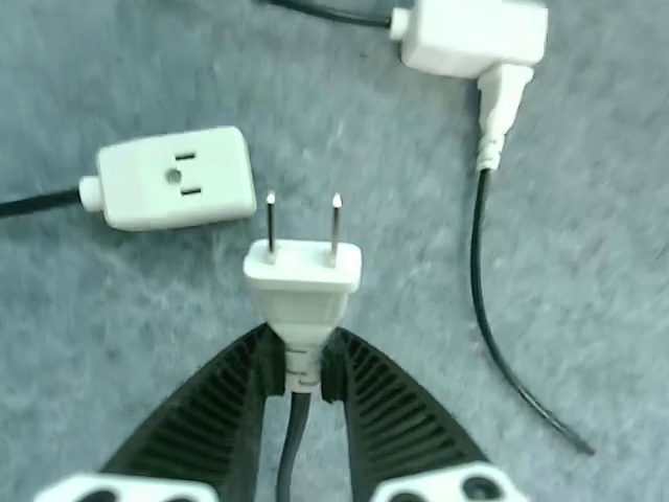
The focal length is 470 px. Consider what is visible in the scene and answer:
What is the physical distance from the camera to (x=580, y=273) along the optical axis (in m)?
0.194

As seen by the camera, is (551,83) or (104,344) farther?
(551,83)

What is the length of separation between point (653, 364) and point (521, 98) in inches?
4.85

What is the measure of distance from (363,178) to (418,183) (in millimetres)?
23

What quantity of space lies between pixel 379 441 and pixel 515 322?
118 millimetres

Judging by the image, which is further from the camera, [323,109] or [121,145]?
[323,109]

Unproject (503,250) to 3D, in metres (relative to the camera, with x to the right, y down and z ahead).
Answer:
(0.063, 0.000, 0.191)

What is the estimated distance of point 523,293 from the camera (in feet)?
0.625

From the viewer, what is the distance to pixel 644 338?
0.643 feet

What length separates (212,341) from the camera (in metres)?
0.175

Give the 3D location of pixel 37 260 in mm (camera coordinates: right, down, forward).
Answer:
(-112, 3, 170)

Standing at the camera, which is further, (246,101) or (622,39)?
(622,39)

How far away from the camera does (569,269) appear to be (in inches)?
7.63

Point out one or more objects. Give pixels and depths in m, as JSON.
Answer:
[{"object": "white two-prong plug", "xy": [304, 276], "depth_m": 0.099}, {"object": "white outlet socket", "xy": [176, 178], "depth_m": 0.155}]

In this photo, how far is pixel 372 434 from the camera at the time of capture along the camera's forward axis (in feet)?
0.295

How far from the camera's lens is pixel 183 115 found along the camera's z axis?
18.0 cm

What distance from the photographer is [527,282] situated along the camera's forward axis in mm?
191
